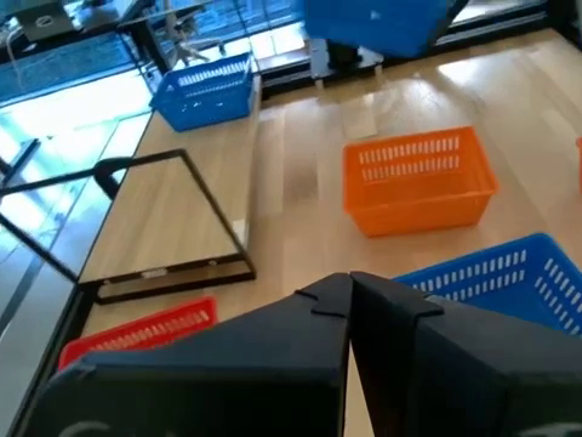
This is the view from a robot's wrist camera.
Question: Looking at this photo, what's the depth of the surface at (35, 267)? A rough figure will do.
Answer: 7 feet.

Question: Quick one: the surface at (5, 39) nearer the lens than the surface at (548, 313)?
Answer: No.

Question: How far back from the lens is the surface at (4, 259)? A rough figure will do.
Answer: 8 feet.

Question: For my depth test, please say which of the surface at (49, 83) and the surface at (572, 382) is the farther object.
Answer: The surface at (49, 83).

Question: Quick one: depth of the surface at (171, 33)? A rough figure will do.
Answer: 9 feet.

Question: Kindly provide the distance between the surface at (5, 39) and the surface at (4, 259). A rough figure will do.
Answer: 4 feet.

